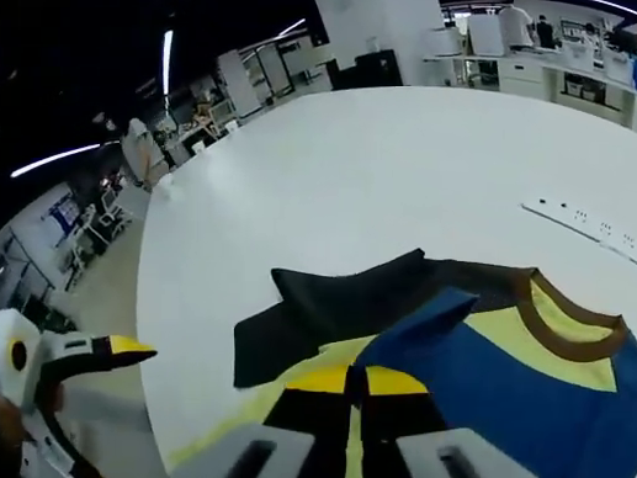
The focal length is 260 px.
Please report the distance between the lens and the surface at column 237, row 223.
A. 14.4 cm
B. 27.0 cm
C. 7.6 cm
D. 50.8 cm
D
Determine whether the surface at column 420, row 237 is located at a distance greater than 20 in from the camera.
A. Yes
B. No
B
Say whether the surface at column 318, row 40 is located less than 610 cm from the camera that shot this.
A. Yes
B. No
A
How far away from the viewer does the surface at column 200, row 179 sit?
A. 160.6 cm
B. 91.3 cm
B
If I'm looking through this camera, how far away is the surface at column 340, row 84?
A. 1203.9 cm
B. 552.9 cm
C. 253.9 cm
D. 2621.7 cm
C
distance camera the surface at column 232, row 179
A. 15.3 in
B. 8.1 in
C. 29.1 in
C
